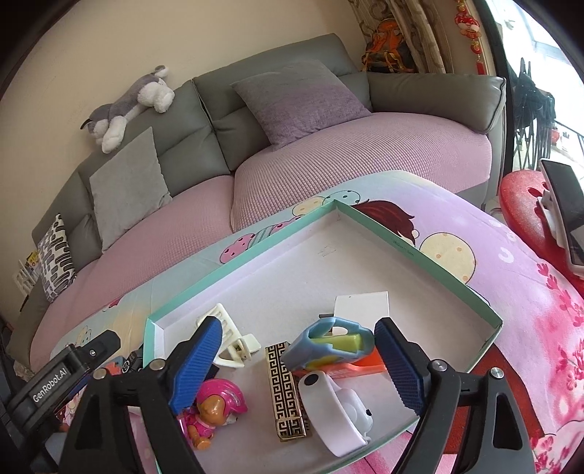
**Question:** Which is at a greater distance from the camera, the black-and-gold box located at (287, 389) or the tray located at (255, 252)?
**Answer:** tray

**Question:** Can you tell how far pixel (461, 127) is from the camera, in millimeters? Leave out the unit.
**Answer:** 450

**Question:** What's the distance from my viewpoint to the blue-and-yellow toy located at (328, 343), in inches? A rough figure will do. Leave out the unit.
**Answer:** 5

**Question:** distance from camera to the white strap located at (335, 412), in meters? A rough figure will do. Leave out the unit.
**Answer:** 0.10

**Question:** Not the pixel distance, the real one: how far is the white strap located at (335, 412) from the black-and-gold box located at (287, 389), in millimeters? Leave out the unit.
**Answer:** 55

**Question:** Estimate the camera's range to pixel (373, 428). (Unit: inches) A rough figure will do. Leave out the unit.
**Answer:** 4

